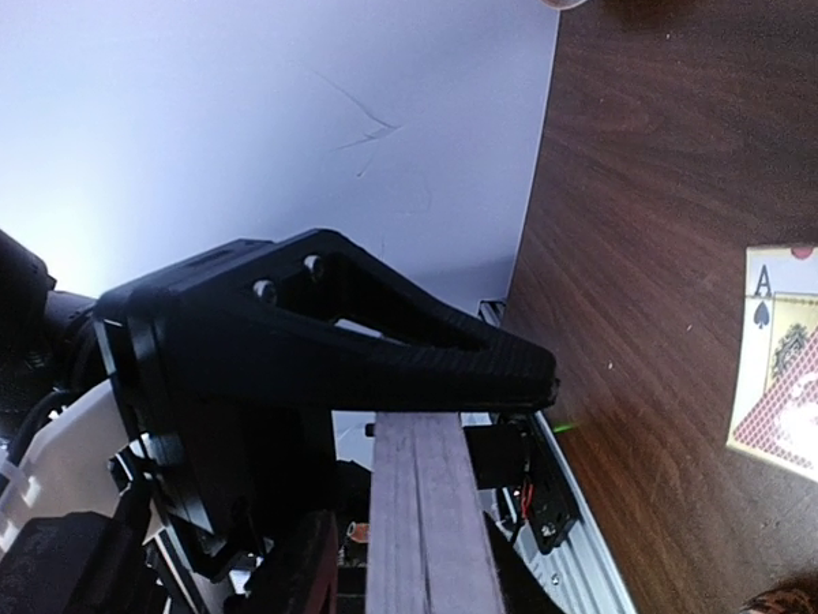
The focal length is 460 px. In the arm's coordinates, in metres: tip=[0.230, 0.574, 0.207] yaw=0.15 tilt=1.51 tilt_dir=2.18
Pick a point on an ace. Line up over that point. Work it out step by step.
Ace: at (780, 330)
Where the gripper would land: right of the image
Error right in the image ≈ 0.005 m, after correcting for the viewing angle (in raw pixels, the point is left of the landing spot)
Error up in the image ≈ 0.060 m
Image right, in the arm's axes = (cos(yaw), sin(yaw)) = (cos(0.15), sin(0.15)) = (0.989, 0.149)
Image up, in the arm's axes = (-sin(yaw), cos(yaw)) = (-0.149, 0.989)
Move = error right · image right + error up · image up = 0.005 · (0.989, 0.149) + 0.060 · (-0.149, 0.989) = (-0.004, 0.060) m
Goal = tip + move = (0.230, 0.574) + (-0.004, 0.060) = (0.226, 0.634) m
Distance to move = √((-0.004)² + 0.060²) = 0.060 m
Lined up already (within 0.02 m)? 0.060 ≥ 0.02, so no
